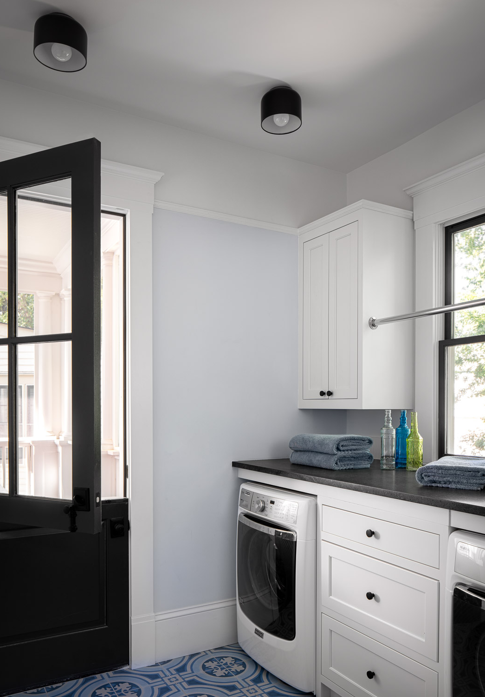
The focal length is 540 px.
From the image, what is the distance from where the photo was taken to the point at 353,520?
6.83ft

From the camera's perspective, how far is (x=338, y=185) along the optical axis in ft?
11.2

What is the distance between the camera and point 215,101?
8.54ft

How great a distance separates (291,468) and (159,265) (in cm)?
120

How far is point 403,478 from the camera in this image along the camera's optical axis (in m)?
2.21

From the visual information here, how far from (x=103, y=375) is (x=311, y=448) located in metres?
2.09

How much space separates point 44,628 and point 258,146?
2658 mm

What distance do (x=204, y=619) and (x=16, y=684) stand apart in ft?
2.91

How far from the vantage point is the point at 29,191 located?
1919 mm

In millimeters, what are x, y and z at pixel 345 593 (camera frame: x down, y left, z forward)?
(954, -403, 2093)

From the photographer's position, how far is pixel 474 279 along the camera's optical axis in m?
2.62

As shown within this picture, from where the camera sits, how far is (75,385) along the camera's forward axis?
180 centimetres

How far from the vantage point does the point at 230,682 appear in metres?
2.36

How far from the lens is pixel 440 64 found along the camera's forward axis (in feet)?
7.48

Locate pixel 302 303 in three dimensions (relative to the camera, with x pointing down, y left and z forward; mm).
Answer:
(-262, -349, 3138)

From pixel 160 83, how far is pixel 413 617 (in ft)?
7.87

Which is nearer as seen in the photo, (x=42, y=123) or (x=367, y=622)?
(x=367, y=622)

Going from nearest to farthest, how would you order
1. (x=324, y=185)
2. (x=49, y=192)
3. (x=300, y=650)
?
(x=49, y=192)
(x=300, y=650)
(x=324, y=185)

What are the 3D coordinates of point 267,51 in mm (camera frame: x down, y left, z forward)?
(-1215, -103, 2211)

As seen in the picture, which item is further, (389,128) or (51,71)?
(389,128)

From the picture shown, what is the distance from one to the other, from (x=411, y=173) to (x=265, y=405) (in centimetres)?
150

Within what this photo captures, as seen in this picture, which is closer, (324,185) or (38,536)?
(38,536)

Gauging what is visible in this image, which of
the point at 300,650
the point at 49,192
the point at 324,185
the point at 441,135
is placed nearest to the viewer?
the point at 49,192
